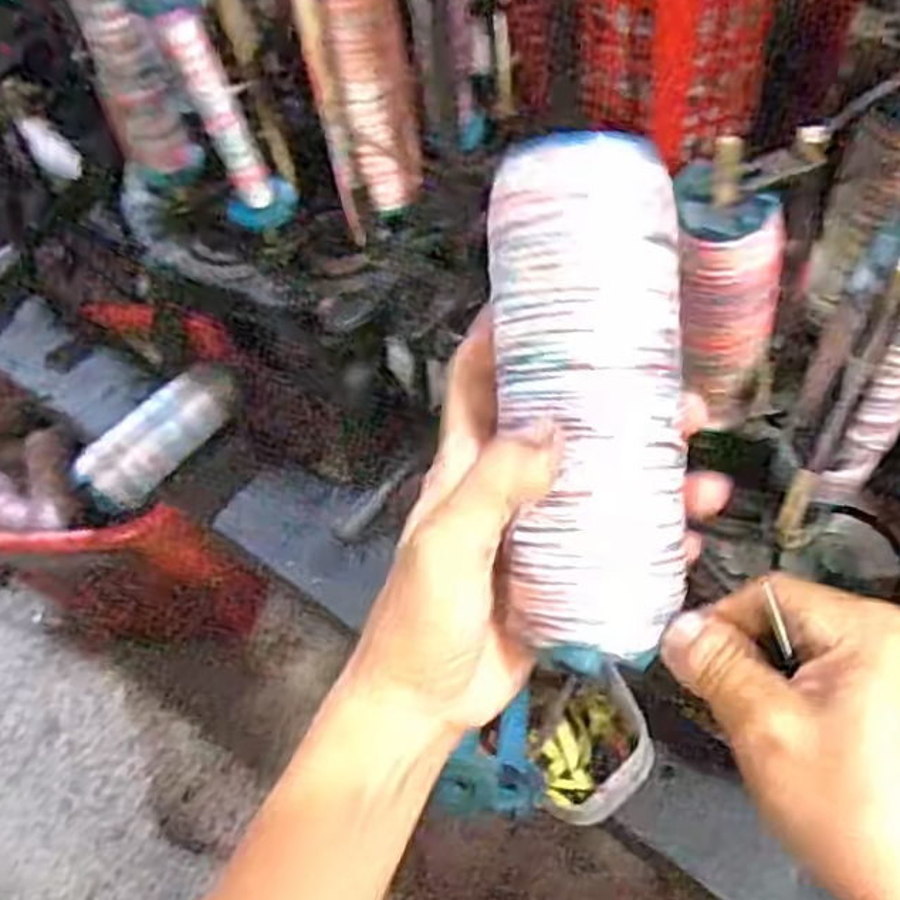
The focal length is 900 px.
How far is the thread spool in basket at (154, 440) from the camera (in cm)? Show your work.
Opposite edges: (87, 497), (235, 378)
Real size ~ 16.1 cm
Apparent size = sqrt((235 - 87)**2 + (497 - 378)**2) = 190 px
Distance = focal length * real size / apparent size = 900 * 16.1 / 190 = 76.3 cm
